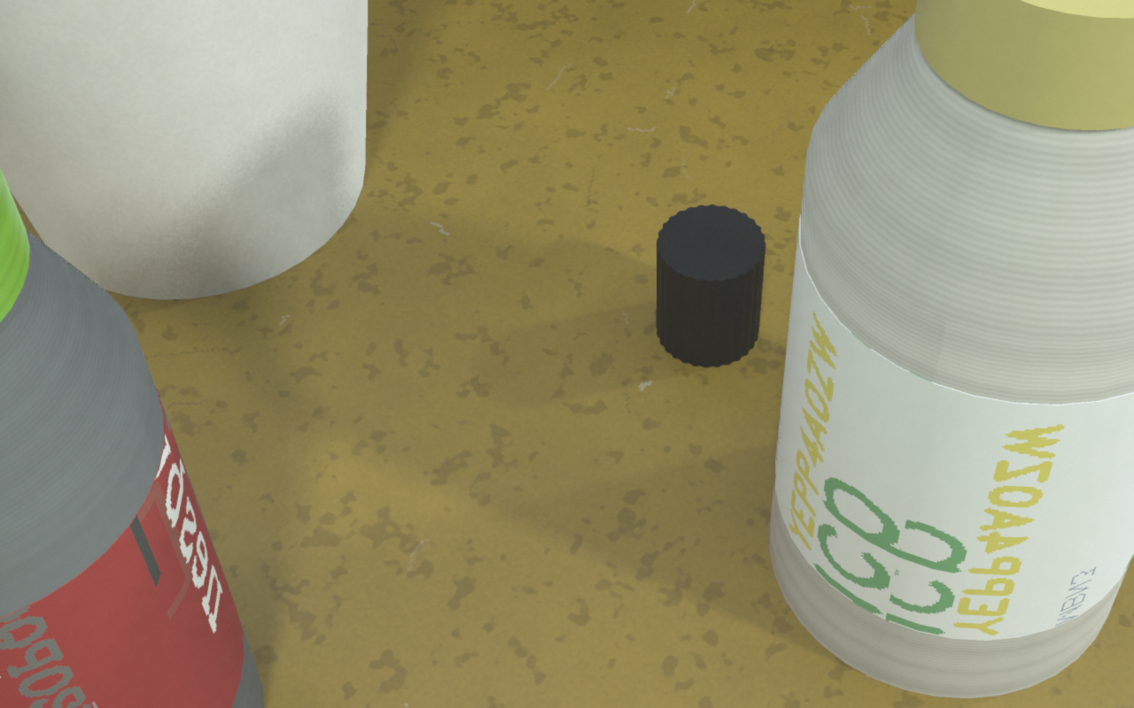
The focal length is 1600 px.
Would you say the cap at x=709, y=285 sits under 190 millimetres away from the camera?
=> no
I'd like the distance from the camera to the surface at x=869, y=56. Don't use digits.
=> three hundred three millimetres
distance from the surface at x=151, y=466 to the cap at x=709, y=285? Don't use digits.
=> ninety-nine millimetres
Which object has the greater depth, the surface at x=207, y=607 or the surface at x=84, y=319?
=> the surface at x=207, y=607
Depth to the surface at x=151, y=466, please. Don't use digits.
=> one hundred sixty-seven millimetres
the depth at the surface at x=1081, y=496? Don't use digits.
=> one hundred eighty millimetres
